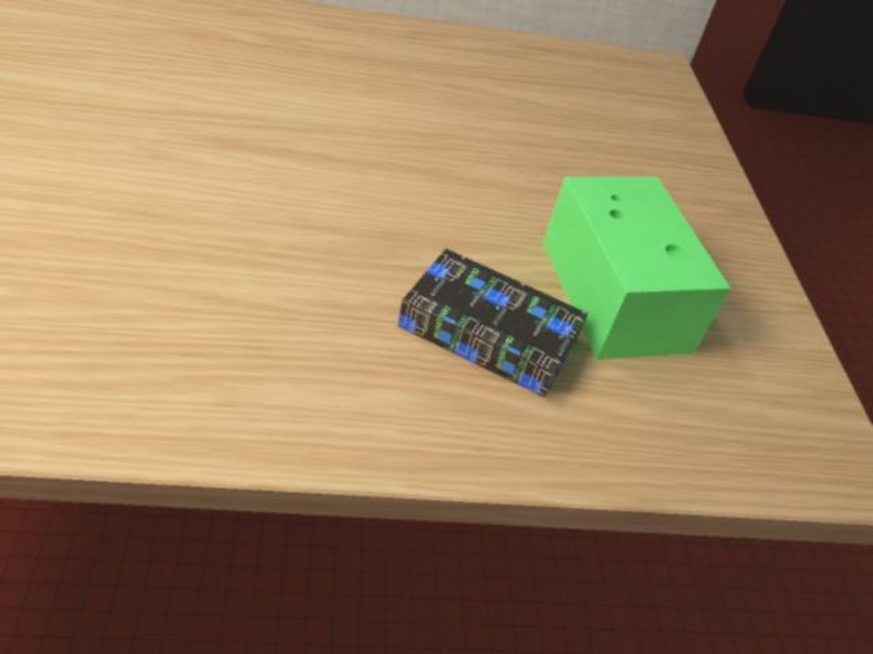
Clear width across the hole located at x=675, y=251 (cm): 1.8
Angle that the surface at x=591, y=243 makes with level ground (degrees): 89
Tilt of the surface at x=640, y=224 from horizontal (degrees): 0
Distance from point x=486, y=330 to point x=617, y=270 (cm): 11.0
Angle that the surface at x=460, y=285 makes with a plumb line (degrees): 90
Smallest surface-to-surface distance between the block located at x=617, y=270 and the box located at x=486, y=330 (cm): 0.8
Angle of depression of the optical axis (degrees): 45
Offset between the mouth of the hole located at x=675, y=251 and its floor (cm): 0.6
